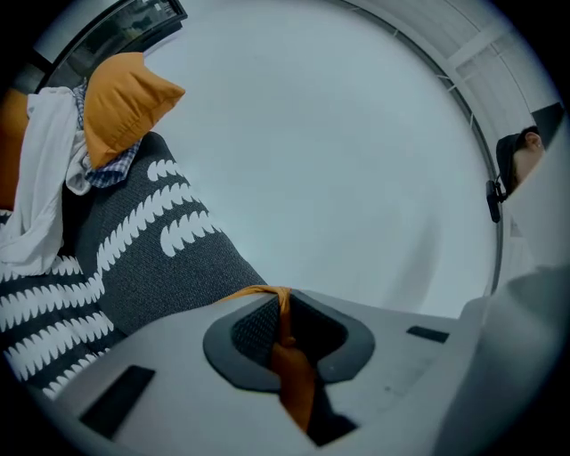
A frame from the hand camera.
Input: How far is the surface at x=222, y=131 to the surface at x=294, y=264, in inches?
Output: Approx. 13.3 inches
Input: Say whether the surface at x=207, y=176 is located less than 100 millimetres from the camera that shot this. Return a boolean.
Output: False
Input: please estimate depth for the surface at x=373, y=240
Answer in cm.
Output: Approx. 29.3 centimetres
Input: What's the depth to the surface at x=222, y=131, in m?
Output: Approx. 0.252 metres
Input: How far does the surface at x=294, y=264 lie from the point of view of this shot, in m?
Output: Approx. 0.271 metres
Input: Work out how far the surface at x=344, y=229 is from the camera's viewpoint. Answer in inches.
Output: Approx. 11.2 inches
